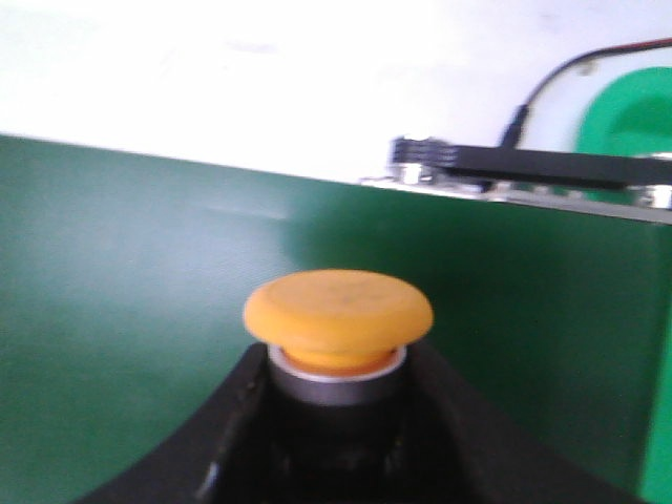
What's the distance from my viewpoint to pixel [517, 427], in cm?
8

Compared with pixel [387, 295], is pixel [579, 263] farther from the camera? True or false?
True

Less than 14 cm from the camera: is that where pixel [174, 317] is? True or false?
False

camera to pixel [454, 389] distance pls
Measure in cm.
9

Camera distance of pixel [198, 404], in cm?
9

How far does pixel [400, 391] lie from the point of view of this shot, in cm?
10

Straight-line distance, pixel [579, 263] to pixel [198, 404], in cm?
16

